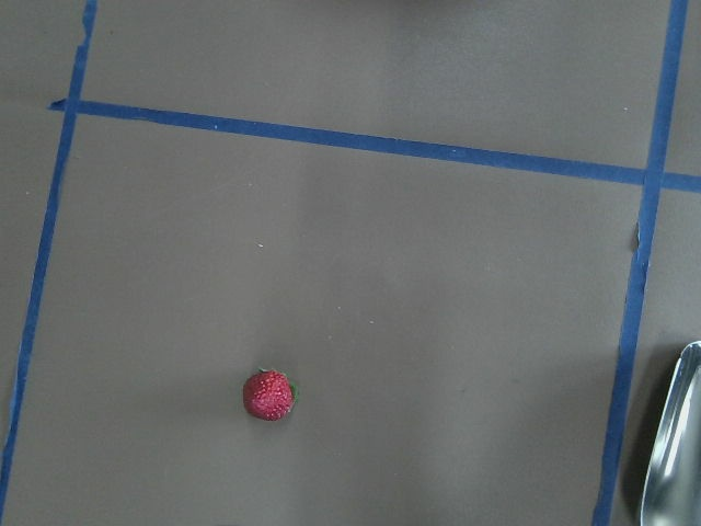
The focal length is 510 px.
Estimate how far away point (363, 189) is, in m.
0.336
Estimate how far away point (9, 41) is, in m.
0.377
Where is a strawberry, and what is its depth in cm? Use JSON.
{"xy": [271, 395], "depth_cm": 31.2}
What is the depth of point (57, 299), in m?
0.362
